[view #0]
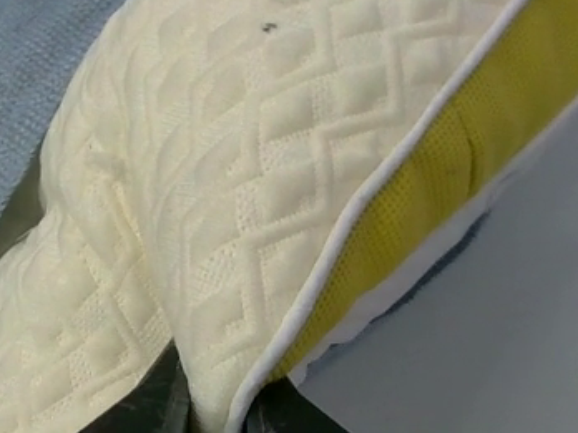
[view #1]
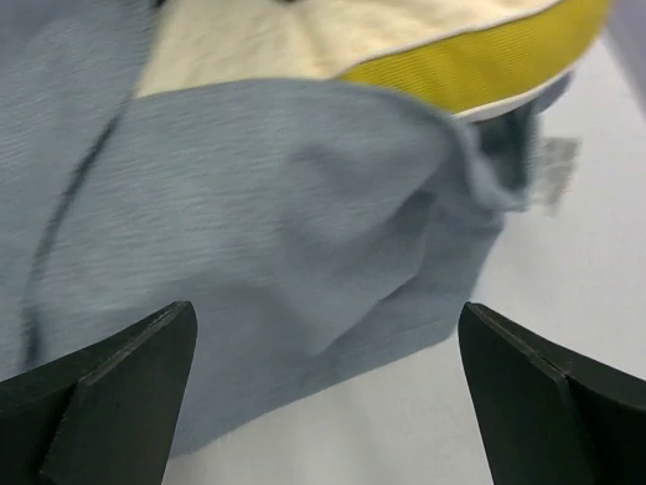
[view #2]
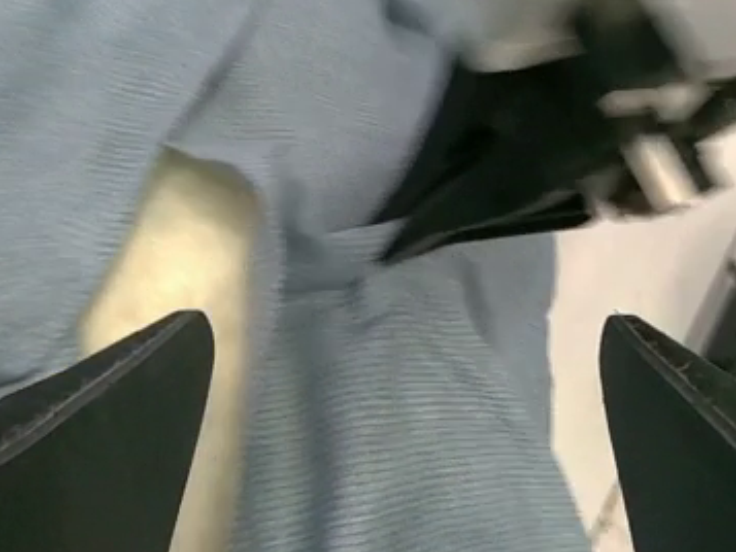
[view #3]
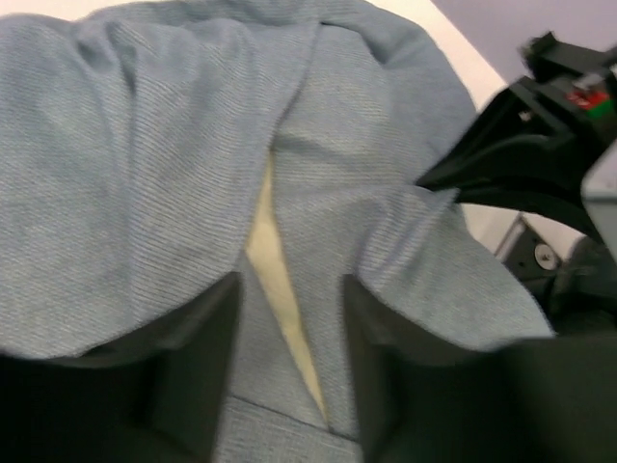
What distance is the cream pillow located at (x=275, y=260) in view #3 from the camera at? 23.4 centimeters
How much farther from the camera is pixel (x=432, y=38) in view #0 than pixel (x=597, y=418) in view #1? 6.7 centimeters
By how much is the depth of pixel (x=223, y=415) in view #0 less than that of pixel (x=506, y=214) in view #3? 32.3 centimeters
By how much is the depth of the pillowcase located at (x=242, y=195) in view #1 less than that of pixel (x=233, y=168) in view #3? 4.9 centimeters
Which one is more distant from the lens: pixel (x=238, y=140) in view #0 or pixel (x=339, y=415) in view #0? pixel (x=339, y=415) in view #0
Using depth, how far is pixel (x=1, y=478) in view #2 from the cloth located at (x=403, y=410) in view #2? 22.1 centimeters
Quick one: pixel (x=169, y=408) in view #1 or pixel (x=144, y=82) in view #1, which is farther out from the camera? pixel (x=144, y=82) in view #1
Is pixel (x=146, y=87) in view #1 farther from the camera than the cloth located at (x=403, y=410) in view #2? no
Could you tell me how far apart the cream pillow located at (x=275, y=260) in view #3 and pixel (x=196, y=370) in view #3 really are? 14.5 centimeters
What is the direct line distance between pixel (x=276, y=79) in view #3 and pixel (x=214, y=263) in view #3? 13.7 centimeters
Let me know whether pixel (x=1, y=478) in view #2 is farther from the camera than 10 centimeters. no
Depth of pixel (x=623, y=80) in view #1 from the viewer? 55.8 centimeters
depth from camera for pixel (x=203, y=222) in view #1 18.0 centimeters
